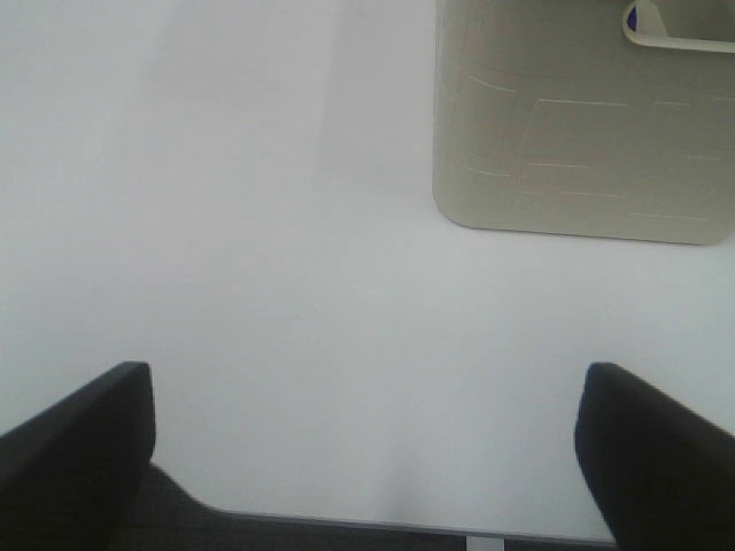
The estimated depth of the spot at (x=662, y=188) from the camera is 14 inches.
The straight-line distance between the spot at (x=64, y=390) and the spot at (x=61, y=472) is 12 inches.
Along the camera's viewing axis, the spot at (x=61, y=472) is 3 inches out.
